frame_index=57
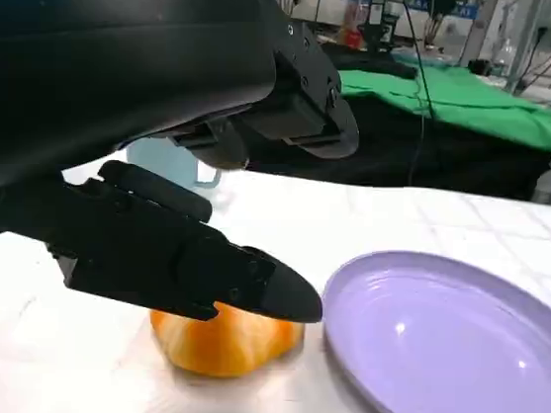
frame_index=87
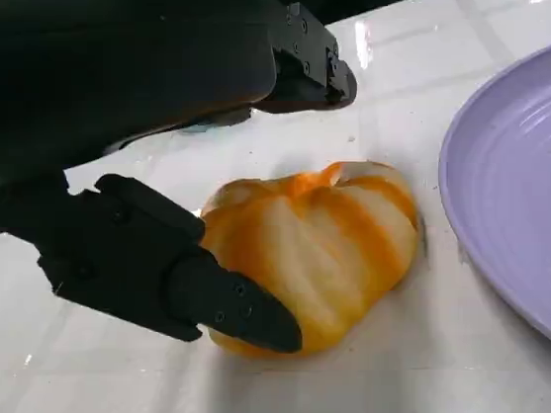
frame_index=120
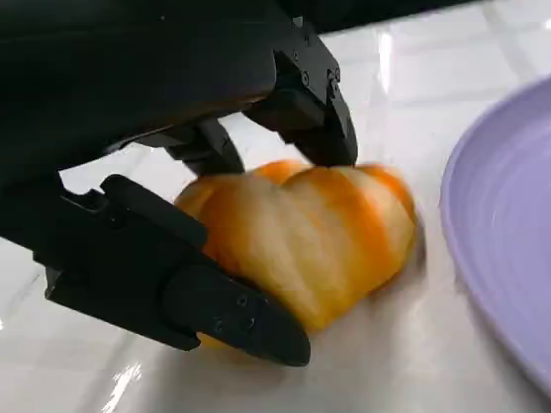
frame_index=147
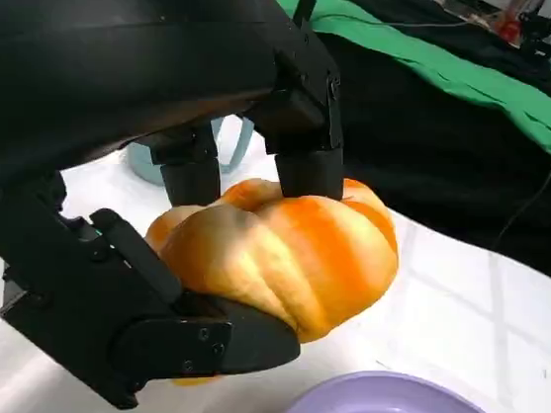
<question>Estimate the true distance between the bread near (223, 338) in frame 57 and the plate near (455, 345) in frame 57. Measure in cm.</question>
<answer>18.2</answer>
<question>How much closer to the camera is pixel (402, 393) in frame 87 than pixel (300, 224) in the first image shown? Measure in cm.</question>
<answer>30.9</answer>
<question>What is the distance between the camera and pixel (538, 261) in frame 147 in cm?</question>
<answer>62.1</answer>
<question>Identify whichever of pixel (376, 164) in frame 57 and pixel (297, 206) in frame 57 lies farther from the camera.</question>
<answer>pixel (376, 164) in frame 57</answer>
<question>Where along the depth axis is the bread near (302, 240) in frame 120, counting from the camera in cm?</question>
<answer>12.6</answer>
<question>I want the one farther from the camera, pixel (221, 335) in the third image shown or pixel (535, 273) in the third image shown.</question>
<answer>pixel (535, 273) in the third image shown</answer>
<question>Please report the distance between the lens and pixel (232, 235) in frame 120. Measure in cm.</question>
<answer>12.0</answer>
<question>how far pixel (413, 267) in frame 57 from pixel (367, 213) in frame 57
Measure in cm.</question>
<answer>14.3</answer>
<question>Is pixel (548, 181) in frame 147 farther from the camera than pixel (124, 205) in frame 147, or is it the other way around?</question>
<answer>pixel (548, 181) in frame 147</answer>
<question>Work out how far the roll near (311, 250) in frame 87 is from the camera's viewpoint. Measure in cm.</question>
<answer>13.8</answer>
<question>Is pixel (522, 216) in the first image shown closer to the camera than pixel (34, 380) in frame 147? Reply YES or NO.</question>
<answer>NO</answer>
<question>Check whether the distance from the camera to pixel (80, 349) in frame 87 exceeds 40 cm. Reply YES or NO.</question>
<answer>NO</answer>
